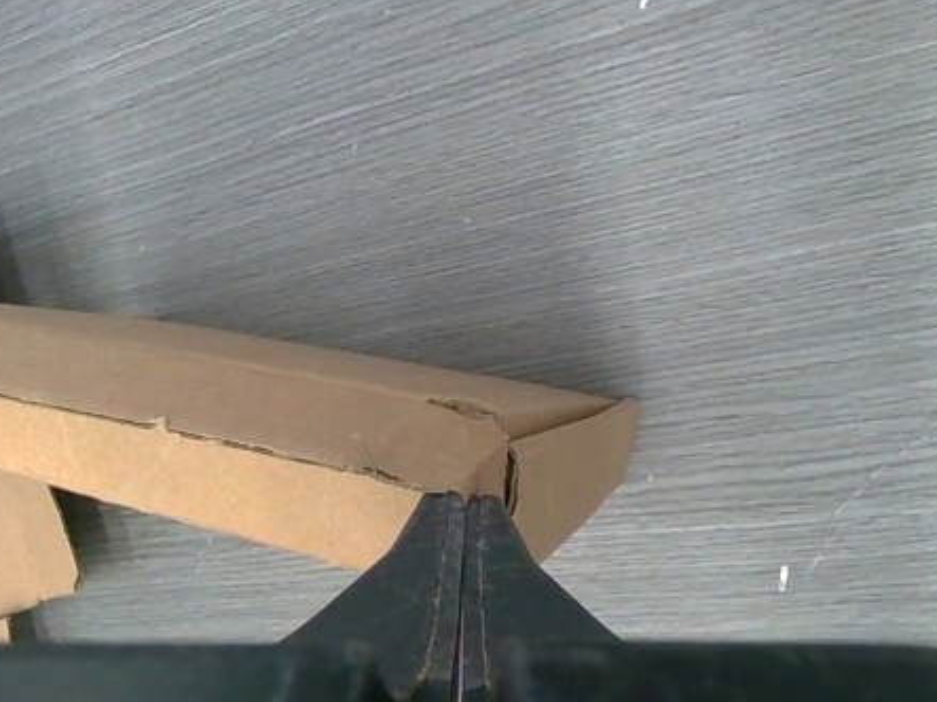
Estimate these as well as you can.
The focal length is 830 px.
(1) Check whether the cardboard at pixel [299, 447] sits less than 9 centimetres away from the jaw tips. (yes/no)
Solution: yes
